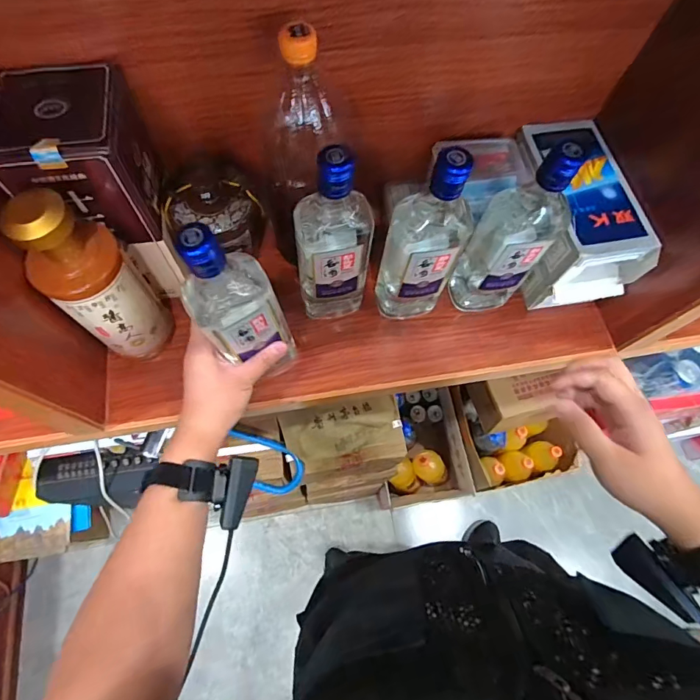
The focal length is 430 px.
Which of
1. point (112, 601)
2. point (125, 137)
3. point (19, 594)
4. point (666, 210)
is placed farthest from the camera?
point (19, 594)

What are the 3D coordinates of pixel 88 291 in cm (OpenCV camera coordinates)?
(-23.2, -5.2, 37.7)

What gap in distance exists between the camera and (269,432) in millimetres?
790

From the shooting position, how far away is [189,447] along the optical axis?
396 millimetres

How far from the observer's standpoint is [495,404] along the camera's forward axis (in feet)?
3.587

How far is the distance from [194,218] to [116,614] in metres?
0.355

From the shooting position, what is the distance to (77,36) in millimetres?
356

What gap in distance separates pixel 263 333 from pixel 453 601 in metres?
0.269

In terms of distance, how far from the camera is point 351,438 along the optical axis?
0.752 metres

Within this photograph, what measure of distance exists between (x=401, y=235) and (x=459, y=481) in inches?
42.43

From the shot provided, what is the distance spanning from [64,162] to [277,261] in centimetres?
26.3

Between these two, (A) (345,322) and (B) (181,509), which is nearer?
(B) (181,509)

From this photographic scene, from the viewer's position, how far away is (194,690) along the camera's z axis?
1173mm

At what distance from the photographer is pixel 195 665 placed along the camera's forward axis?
3.943ft

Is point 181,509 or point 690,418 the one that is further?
point 690,418

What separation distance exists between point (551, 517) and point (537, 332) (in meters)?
1.016

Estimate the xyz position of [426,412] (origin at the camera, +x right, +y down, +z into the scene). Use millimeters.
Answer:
(237, 195, 1387)

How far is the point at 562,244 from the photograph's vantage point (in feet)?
1.580

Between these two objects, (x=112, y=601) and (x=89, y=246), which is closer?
(x=112, y=601)

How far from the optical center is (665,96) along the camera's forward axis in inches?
17.24

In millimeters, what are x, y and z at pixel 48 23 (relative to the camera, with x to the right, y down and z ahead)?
(-246, -266, 341)

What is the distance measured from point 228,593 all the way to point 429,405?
82.0 cm

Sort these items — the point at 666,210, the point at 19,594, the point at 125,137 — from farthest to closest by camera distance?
1. the point at 19,594
2. the point at 666,210
3. the point at 125,137
